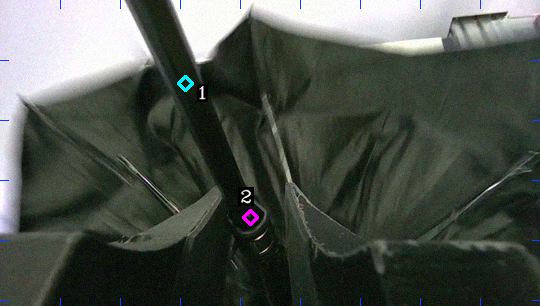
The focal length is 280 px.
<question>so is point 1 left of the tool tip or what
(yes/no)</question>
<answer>Yes</answer>
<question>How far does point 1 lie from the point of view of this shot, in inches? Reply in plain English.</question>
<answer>As far as I can tell, point 1 is 3 inches from the camera.</answer>
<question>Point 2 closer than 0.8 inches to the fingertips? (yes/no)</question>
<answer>No</answer>
